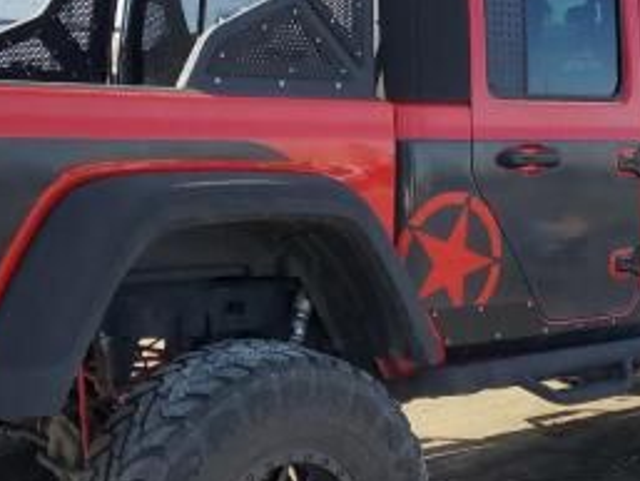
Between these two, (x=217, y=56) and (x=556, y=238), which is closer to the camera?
(x=217, y=56)

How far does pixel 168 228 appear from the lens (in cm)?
292

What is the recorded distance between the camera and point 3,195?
107 inches

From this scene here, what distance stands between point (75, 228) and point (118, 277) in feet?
0.50

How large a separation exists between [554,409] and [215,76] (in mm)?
3802

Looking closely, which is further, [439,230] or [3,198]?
[439,230]

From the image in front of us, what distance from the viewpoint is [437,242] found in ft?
11.8

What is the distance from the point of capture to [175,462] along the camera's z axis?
111 inches

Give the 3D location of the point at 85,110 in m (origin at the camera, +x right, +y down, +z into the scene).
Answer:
(-0.55, -0.30, 2.84)

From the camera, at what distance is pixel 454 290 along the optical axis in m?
3.68

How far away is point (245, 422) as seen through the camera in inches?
116

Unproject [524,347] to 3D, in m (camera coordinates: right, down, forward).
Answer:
(0.67, 0.35, 4.00)

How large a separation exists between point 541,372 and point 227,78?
1.49m

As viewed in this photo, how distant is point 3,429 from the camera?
3260 millimetres

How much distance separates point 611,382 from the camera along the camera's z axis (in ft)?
14.0

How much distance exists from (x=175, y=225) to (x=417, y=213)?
0.89 m

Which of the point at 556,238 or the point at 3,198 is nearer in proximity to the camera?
the point at 3,198

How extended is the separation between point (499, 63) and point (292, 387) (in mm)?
1391

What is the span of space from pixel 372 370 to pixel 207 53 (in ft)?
3.69

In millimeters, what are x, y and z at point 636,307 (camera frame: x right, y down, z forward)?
(1102, 235, 4273)

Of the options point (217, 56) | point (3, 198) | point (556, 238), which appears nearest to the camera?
point (3, 198)

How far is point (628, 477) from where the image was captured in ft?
17.2

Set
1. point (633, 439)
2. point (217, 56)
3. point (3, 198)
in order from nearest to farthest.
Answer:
1. point (3, 198)
2. point (217, 56)
3. point (633, 439)
